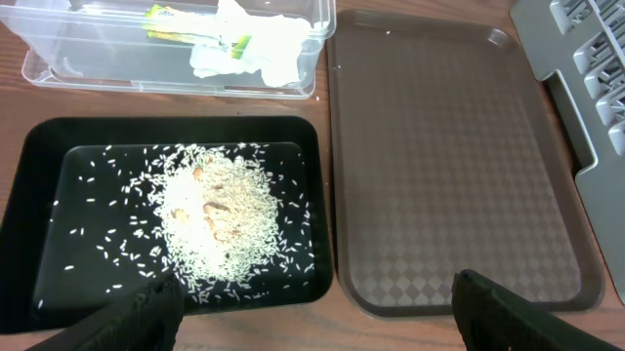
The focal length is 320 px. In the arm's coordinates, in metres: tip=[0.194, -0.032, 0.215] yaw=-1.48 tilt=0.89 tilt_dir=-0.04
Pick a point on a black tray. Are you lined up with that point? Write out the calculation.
Black tray: pixel (65, 142)
Spot straight below the gripper: (274, 307)
Offset right in the picture ≈ -0.220 m
Offset up in the picture ≈ 0.150 m
Picture right, in the arm's axes = (cos(yaw), sin(yaw)) = (cos(-1.48), sin(-1.48)) = (0.091, -0.996)
Picture up, in the arm's axes = (-sin(yaw), cos(yaw)) = (0.996, 0.091)
Move = offset right · picture right + offset up · picture up = -0.220 · (0.091, -0.996) + 0.150 · (0.996, 0.091) = (0.129, 0.233) m
Target = tip + move = (0.194, -0.032) + (0.129, 0.233) = (0.323, 0.201) m
Length of the move = √(0.129² + 0.233²) = 0.266 m
Lined up (within 0.02 m)? 0.266 ≥ 0.02, so no
